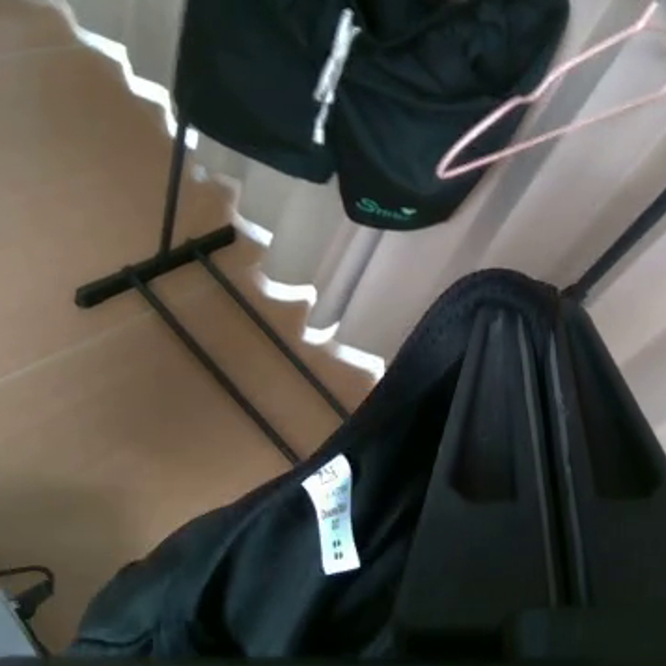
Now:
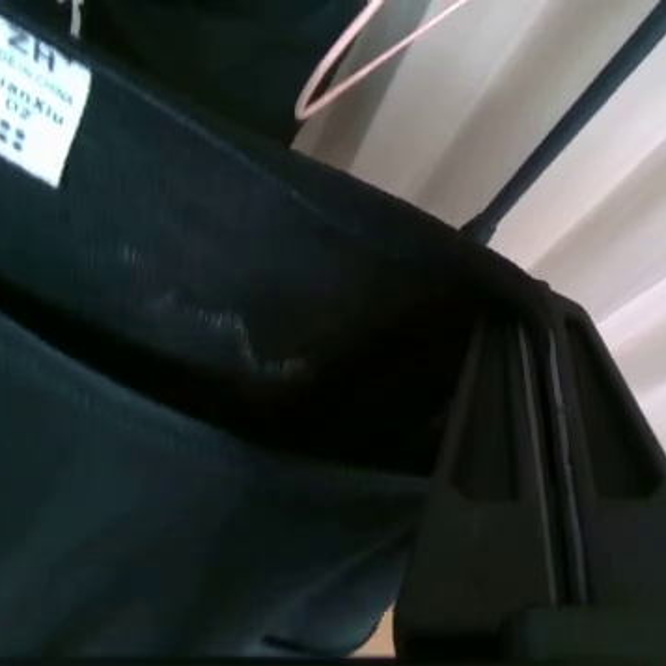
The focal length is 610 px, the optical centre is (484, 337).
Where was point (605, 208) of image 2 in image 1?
out of view
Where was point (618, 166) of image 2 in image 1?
out of view
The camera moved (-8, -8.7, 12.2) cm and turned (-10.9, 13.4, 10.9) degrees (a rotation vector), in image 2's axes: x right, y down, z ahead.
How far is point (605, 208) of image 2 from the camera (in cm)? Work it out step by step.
Match in image 1: out of view, so can't triangulate
Estimated depth: about 82.8 cm
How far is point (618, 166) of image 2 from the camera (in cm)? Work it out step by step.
Match in image 1: out of view, so can't triangulate
Estimated depth: about 76.7 cm
